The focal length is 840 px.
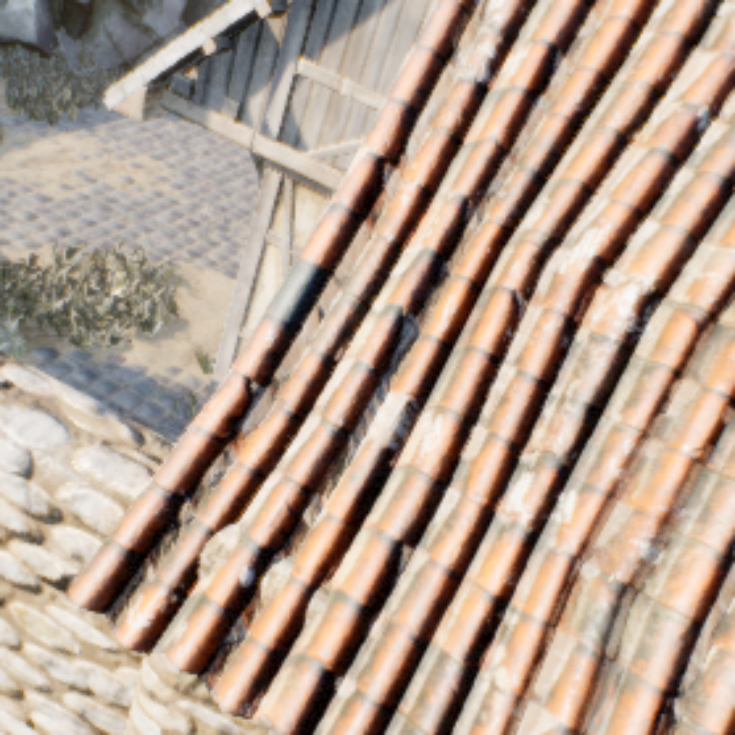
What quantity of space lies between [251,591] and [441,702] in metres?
0.66

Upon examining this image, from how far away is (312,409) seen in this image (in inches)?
109

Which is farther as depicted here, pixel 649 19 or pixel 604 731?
pixel 649 19

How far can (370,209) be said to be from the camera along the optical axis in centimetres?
294

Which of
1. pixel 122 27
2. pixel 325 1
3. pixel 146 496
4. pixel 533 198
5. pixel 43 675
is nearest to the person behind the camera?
pixel 146 496

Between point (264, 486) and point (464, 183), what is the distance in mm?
1211

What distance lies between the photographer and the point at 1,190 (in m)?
10.6

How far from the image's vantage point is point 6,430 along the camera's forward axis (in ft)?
9.93

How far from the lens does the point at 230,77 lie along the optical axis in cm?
590

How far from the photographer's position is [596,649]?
2.44 metres

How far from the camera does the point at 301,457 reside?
267 centimetres

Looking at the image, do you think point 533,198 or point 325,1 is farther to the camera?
point 325,1

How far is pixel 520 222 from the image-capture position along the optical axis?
2.93 m

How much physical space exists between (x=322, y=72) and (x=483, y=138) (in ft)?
9.66

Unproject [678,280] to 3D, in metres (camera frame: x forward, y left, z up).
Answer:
(2.82, -1.00, 0.27)

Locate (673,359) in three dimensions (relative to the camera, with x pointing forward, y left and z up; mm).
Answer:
(2685, -946, 11)

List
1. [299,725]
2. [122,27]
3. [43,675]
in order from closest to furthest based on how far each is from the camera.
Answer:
[299,725], [43,675], [122,27]

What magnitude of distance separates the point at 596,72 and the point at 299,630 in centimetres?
213

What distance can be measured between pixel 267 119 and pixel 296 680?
4.33 meters

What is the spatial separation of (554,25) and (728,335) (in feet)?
4.04

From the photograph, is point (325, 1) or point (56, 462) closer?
point (56, 462)

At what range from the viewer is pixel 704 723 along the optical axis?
2405 mm

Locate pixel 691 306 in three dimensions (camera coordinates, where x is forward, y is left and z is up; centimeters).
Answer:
(275, -102, 18)
